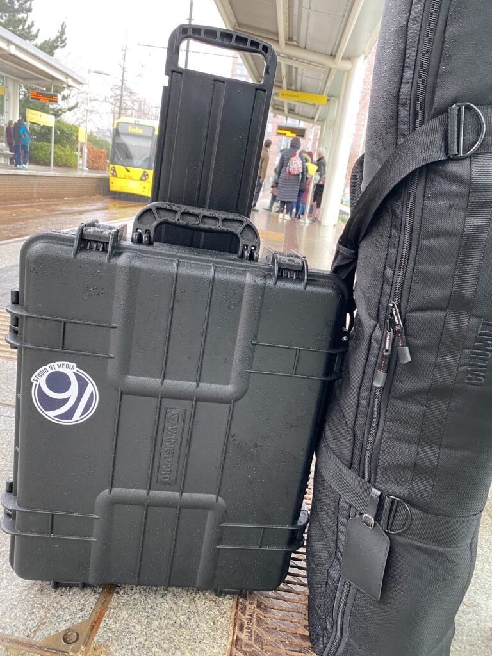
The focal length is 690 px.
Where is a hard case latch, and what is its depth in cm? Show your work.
Pixel: (98, 237)
Edge pixels: (75, 239), (126, 235)
Size in pixels = sqrt((126 - 75)^2 + (239 - 235)^2) = 51 px
Real size ≈ 6.6 cm
Distance from the camera = focal length * real size / size in pixels = 690 * 6.6 / 51 = 89.3 cm
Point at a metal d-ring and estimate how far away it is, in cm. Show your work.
Pixel: (460, 129)
Edge pixels: (460, 159), (465, 102)
Size in pixels = sqrt((465 - 460)^2 + (159 - 102)^2) = 57 px
Real size ≈ 6.7 cm
Distance from the camera = focal length * real size / size in pixels = 690 * 6.7 / 57 = 81.1 cm
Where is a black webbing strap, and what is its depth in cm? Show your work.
Pixel: (394, 507)
Edge pixels: (316, 467), (468, 543)
Size in pixels = sqrt((468 - 316)^2 + (543 - 467)^2) = 170 px
Real size ≈ 22.7 cm
Distance from the camera = focal length * real size / size in pixels = 690 * 22.7 / 170 = 92.1 cm
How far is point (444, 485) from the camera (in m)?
0.898
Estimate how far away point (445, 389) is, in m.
0.867
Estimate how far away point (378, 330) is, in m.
0.913
